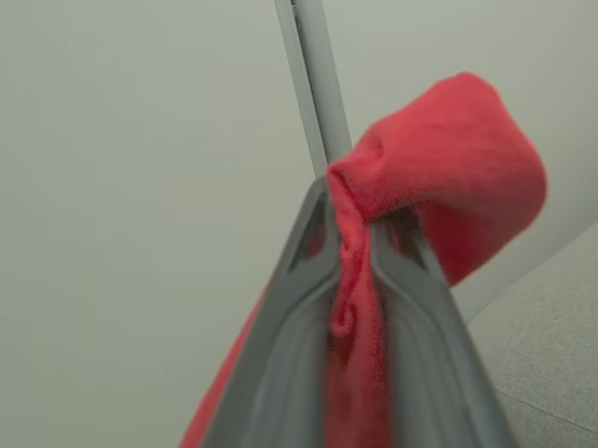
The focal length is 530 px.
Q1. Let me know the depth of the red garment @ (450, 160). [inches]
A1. 3.4 in.

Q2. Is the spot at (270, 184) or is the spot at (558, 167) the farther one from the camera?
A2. The spot at (558, 167).

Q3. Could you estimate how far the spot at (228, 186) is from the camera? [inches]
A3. 27.5 in.

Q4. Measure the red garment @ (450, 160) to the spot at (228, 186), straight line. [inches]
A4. 24.6 in.

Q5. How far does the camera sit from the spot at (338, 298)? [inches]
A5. 3.1 in.

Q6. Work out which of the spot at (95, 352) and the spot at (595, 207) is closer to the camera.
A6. The spot at (95, 352).

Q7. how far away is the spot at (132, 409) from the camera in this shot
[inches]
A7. 26.6 in.

